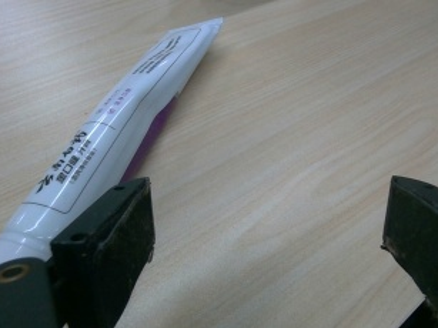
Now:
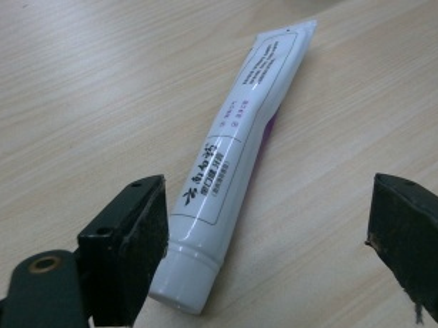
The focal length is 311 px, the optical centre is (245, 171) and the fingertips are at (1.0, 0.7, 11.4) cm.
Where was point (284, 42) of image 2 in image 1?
[186, 36]
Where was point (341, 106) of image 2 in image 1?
[242, 102]
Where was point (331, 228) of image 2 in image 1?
[214, 221]
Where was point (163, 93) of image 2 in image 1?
[60, 83]
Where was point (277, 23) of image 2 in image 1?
[191, 21]
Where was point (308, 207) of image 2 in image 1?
[193, 200]
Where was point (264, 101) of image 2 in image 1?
[151, 91]
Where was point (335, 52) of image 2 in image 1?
[245, 51]
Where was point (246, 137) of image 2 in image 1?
[124, 125]
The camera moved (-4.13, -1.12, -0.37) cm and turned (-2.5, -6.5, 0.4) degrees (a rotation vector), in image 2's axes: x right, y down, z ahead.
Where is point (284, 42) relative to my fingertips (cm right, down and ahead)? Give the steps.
In image 1: (186, 36)
Lens distortion: small
Corrected for the turn = (186, 36) rotated by (2.5, 6.5, -0.4) degrees = (220, 22)
Shift in x = 220 − 284 = -64 px
Pixels from centre = 220 − 245 = -25 px
Depth = (focal length × move right − pixels from centre × move ahead) / shift = (311 × (-4.13) − (-25) × (-0.37)) / (-64) = (-1284.43 − 9.25) / (-64) = -1293.68 / (-64) = 20.2 cm
Right of the camera = (x − centre x) × depth / focal length = (284 − 245) × 20.2 / 311 = 2.5 cm
Down from the camera = (y − centre y) × depth / focal length = (42 − 171) × 20.2 / 311 = -8.4 cm
Offset = (right, down, depth) − fingertips = (2.5, -8.4, 20.2) − (1.0, 0.7, 11.4) = (1.5, -9.1, 8.8) cm
Between the fingers? no
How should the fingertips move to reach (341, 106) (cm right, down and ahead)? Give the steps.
In image 1: (242, 102)
Lens distortion: small
Corrected for the turn = (242, 102) rotated by (2.5, 6.5, -0.4) degrees = (277, 87)
Shift in x = 277 − 341 = -64 px
Pixels from centre = 277 − 245 = 32 px
Depth = (focal length × move right − pixels from centre × move ahead) / shift = (311 × (-4.13) − 32 × (-0.37)) / (-64) = (-1284.43 − (-11.84)) / (-64) = -1272.59 / (-64) = 19.9 cm
Right of the camera = (x − centre x) × depth / focal length = (341 − 245) × 19.9 / 311 = 6.1 cm
Down from the camera = (y − centre y) × depth / focal length = (106 − 171) × 19.9 / 311 = -4.2 cm
Offset = (right, down, depth) − fingertips = (6.1, -4.2, 19.9) − (1.0, 0.7, 11.4) = (5.1, -4.9, 8.5) cm
Between the fingers? no
